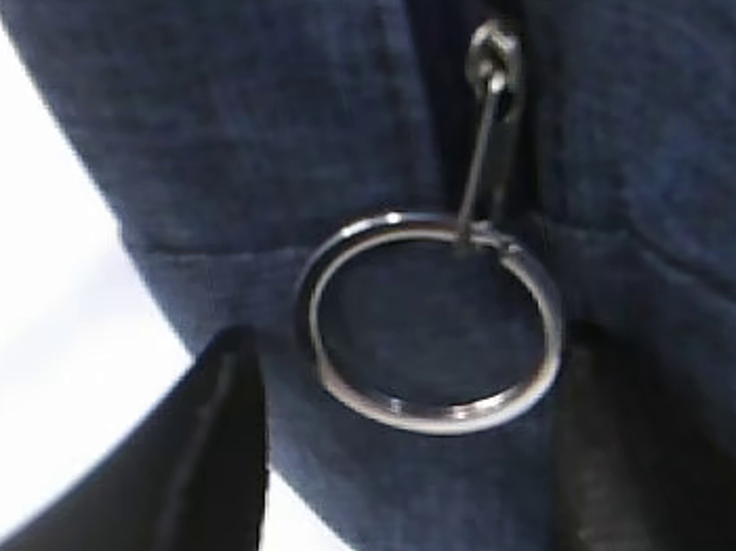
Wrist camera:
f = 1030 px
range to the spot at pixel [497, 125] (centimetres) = 9.6
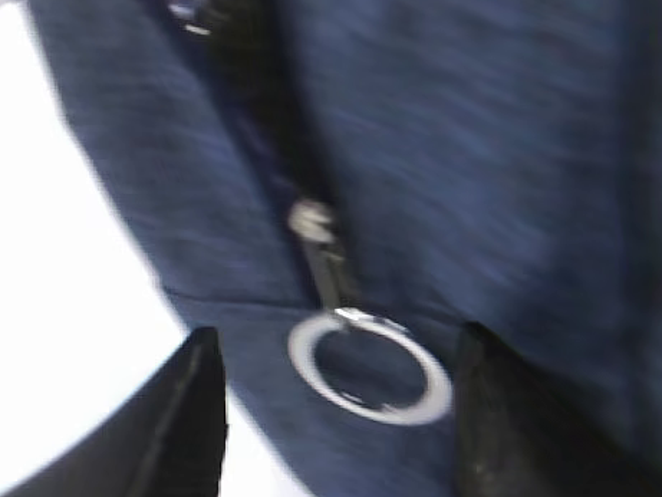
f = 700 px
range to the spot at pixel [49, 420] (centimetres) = 26.8
